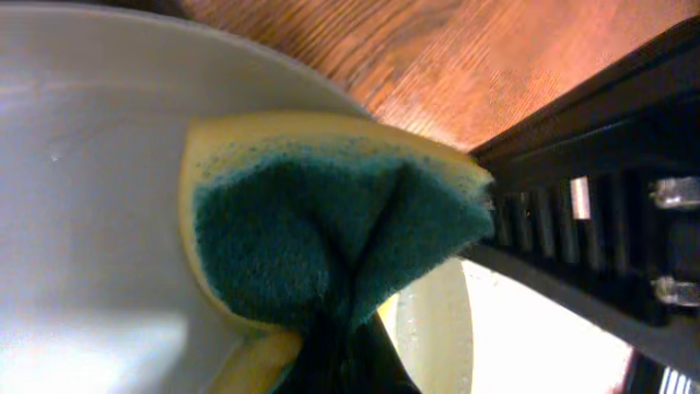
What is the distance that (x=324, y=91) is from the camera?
0.13 m

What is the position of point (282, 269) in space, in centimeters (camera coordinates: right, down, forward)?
(-2.0, 2.1, 10.4)

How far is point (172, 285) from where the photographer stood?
0.347 feet

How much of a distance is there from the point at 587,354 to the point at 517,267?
211 millimetres

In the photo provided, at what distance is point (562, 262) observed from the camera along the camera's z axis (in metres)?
0.09

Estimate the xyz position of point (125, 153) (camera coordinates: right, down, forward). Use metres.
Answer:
(-0.064, -0.012, 0.100)

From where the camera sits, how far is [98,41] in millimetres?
94

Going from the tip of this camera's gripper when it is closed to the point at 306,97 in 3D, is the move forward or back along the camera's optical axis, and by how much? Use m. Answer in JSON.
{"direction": "forward", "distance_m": 0.032}

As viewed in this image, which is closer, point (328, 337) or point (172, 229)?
point (328, 337)

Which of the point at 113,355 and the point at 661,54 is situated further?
the point at 113,355

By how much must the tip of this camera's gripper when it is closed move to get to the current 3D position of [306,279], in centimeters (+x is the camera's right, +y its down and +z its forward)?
(-1.2, -1.0, 0.7)

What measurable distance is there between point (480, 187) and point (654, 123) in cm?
3.8

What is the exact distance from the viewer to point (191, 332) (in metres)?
0.11

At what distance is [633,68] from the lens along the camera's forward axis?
0.07 m

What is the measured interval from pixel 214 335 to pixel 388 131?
82 millimetres

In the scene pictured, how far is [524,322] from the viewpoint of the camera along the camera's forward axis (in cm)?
20.5

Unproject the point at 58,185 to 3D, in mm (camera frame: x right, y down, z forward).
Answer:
(-77, -3, 92)

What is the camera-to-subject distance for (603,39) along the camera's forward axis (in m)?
0.27

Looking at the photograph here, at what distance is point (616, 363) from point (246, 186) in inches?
12.30

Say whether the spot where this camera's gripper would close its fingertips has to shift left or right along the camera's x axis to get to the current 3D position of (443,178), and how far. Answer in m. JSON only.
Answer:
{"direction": "right", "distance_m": 0.025}

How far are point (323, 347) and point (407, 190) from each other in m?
0.05

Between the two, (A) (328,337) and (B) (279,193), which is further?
(B) (279,193)

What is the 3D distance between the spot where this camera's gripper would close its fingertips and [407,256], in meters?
0.02

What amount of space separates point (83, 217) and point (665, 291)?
0.14 meters

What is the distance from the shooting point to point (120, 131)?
10.0 centimetres
